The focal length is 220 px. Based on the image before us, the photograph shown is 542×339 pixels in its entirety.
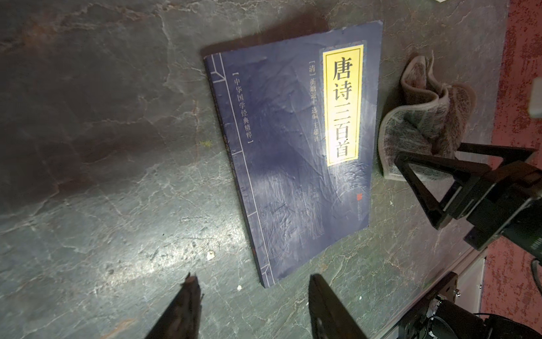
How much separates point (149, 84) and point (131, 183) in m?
0.060

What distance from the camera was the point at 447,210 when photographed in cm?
21.9

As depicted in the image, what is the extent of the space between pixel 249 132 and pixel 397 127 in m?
0.213

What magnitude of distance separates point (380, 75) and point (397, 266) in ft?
0.873

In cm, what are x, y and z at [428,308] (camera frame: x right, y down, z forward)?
(27.2, 22.6, 41.5)

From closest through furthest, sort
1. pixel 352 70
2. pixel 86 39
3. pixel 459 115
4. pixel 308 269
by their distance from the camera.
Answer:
1. pixel 86 39
2. pixel 352 70
3. pixel 308 269
4. pixel 459 115

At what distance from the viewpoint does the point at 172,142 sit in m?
0.145

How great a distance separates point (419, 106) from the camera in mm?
256

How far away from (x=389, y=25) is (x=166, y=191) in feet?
0.954

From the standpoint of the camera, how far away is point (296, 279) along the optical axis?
235 mm

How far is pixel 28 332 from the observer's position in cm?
11.7

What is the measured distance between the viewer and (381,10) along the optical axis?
24.8cm

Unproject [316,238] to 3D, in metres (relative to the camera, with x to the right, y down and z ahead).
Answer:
(0.045, 0.065, 0.231)

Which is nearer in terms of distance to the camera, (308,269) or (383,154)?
(308,269)

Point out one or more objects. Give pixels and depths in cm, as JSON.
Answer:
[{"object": "crumpled pinkish-grey fuzzy cloth", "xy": [425, 116], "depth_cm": 26.7}]

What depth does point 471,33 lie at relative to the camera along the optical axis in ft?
1.258

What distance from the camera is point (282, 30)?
0.589ft

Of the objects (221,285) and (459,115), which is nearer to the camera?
(221,285)
